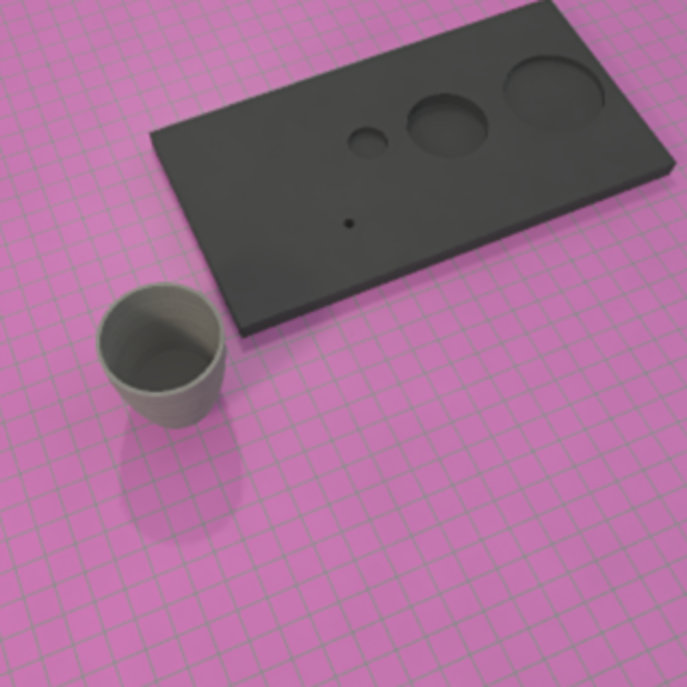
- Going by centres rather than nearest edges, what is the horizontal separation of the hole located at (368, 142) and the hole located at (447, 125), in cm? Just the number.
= 3.8
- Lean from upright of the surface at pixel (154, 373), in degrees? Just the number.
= 89
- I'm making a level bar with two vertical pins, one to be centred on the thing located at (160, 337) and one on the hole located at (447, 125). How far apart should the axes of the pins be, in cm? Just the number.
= 17.7
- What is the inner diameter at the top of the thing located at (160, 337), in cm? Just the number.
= 4.4
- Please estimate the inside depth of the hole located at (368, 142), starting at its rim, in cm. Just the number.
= 0.4
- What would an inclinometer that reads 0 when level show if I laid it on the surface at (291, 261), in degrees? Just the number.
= 0
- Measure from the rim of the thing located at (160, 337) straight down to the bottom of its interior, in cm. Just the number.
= 4.2
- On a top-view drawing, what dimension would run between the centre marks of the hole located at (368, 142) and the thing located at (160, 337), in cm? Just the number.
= 14.6
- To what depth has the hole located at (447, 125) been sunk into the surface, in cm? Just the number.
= 0.7
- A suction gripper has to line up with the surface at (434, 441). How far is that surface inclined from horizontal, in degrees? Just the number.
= 0
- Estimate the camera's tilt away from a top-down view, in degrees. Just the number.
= 28
